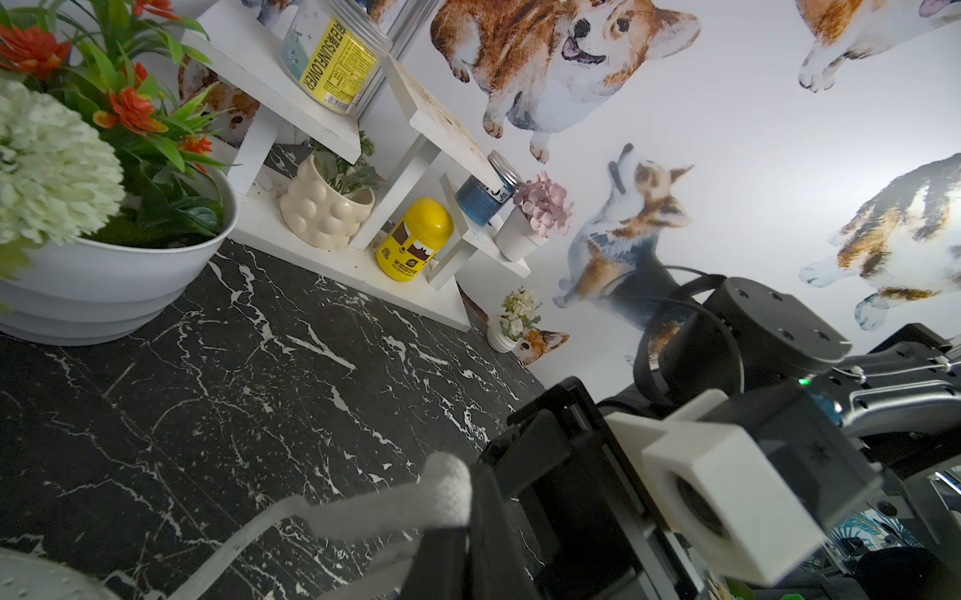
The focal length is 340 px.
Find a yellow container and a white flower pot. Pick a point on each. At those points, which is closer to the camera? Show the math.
Yellow container: at (422, 232), depth ≈ 48.3 cm
White flower pot: at (325, 217), depth ≈ 41.5 cm
Depths: 41.5 < 48.3
Closer: white flower pot
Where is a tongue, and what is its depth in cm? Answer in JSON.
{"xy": [568, 51], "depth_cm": 58.4}
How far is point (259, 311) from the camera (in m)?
0.34
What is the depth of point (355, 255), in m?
0.49
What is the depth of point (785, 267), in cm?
60.8
